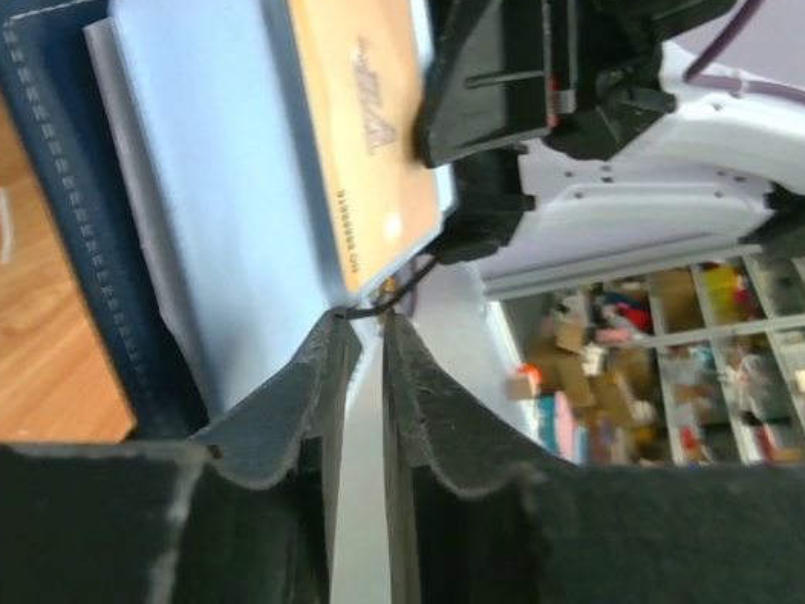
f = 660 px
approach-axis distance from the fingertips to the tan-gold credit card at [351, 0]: 3.2 in
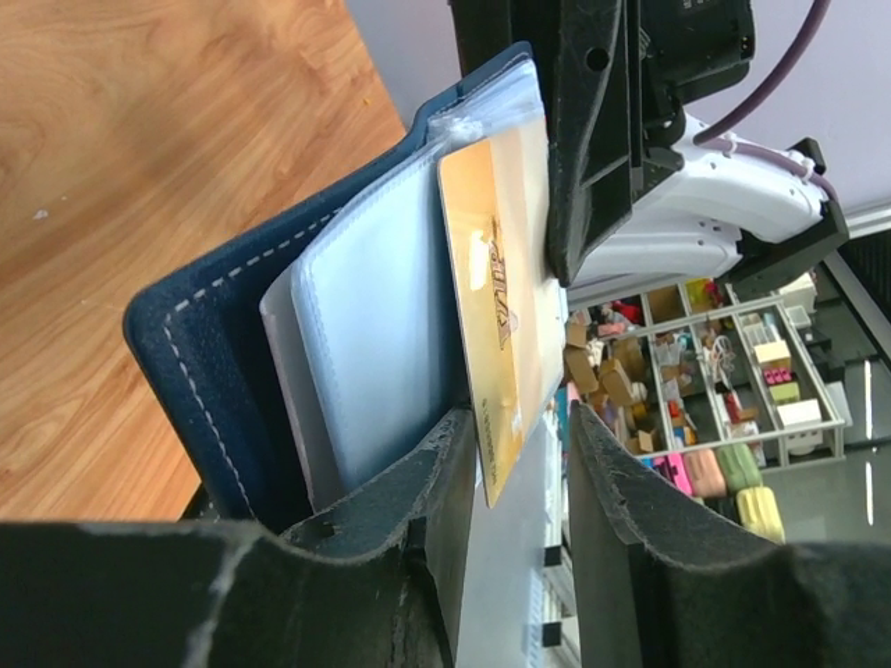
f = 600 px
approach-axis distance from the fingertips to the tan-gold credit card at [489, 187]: 1.6 in
